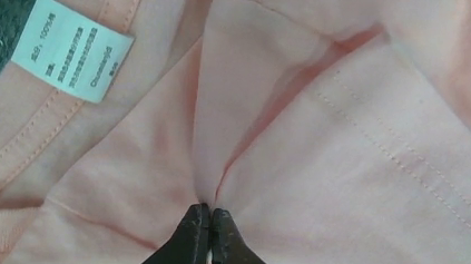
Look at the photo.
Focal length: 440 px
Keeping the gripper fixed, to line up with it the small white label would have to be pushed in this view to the right.
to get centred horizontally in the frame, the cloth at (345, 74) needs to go left.
